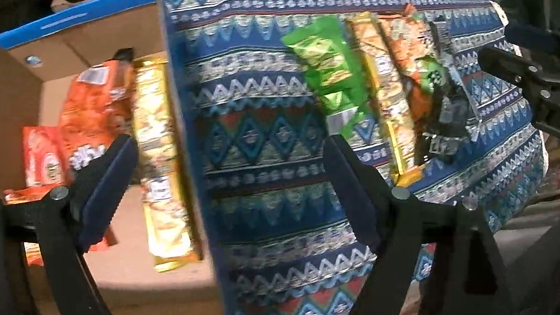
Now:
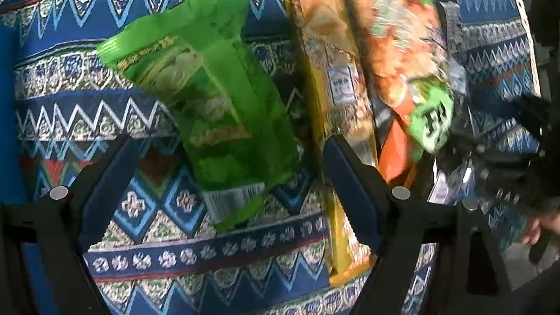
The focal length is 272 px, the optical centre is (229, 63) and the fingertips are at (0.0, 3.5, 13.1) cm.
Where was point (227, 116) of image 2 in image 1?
[342, 65]
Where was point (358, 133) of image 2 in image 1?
[394, 88]
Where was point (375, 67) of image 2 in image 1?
[397, 55]
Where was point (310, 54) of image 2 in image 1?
[365, 51]
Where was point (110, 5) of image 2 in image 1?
[259, 28]
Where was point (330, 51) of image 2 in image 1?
[374, 49]
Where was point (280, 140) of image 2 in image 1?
[361, 86]
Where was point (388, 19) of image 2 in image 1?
[398, 30]
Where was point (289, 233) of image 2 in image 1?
[367, 156]
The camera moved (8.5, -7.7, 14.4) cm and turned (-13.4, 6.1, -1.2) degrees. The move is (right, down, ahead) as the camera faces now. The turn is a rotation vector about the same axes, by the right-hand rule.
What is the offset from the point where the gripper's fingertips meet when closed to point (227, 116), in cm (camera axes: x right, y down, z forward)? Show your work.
In image 1: (342, 65)
Lens distortion: small
With the camera's turn undone = (342, 65) rotated by (13.4, -6.1, 1.2) degrees = (312, 3)
Disparity in y = 3 - 116 = -113 px
Pixels from centre = 3 - 63 = -60 px
Depth = (focal length · move down - pixels from centre · move ahead) / disparity = (272 · (-7.7) - (-60) · 14.4) / (-113) = (-2094.4 - (-864)) / (-113) = -1230.4 / (-113) = 10.9 cm
Right of the camera = (x - centre x) · depth / focal length = (227 - 229) · 10.9 / 272 = -0.1 cm
Down from the camera = (y - centre y) · depth / focal length = (116 - 63) · 10.9 / 272 = 2.1 cm
From the fingertips = (right, down, depth) - fingertips = (-0.1, 2.1, 10.9) - (0.0, 3.5, 13.1) = (-0.1, -1.4, -2.2) cm
Between the fingers? no
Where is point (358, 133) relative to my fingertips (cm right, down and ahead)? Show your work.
In image 1: (394, 88)
Lens distortion: large, but it has little effect on this depth
With the camera's turn undone = (394, 88) rotated by (13.4, -6.1, 1.2) degrees = (357, 27)
Disparity in y = 27 - 133 = -106 px
Pixels from centre = 27 - 63 = -36 px
Depth = (focal length · move down - pixels from centre · move ahead) / disparity = (272 · (-7.7) - (-36) · 14.4) / (-106) = (-2094.4 - (-518.4)) / (-106) = -1576 / (-106) = 14.9 cm
Right of the camera ≈ 8.0 cm
Down from the camera ≈ 4.2 cm
From the fingertips = (right, down, depth) - fingertips = (8.0, 4.2, 14.9) - (0.0, 3.5, 13.1) = (8.0, 0.7, 1.8) cm
Between the fingers? no
